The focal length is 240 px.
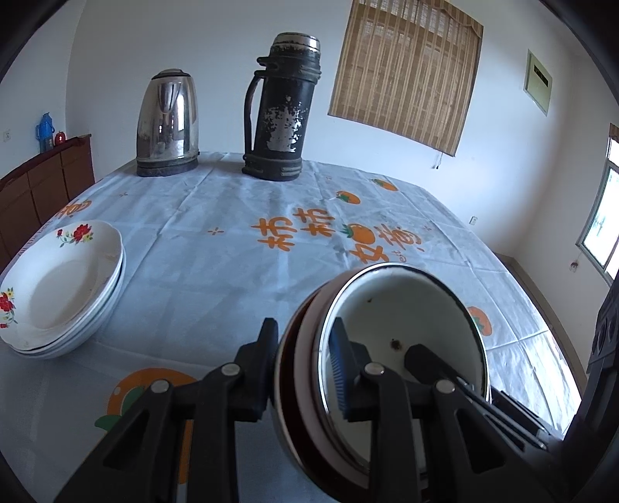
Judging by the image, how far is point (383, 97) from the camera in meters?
1.391

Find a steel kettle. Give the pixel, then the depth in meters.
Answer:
(169, 124), 0.381 meters

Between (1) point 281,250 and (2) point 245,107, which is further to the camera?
(2) point 245,107

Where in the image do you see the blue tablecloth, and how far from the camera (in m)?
(239, 267), 0.249 m

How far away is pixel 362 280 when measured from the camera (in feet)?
0.379

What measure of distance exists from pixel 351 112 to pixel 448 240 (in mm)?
1521

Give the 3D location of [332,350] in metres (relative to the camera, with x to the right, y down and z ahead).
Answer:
(0.013, 0.037, 0.096)

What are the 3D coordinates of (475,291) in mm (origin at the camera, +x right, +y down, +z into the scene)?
(273, 43, 300)

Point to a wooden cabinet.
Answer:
(42, 181)

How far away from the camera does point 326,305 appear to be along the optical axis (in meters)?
0.098

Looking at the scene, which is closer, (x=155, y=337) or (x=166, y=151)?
(x=155, y=337)

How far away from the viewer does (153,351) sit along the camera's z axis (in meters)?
0.152

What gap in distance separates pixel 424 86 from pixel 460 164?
0.797 m

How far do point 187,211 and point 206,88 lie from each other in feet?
5.277

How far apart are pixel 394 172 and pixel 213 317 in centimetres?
196.2

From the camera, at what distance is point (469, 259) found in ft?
1.251

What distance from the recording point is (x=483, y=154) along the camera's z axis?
5.201ft

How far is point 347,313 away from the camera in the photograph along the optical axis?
12.8cm

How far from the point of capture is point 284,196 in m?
0.414

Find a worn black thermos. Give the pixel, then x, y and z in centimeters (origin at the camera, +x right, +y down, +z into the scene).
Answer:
(282, 107), at (-3.8, -30.3, 38.3)
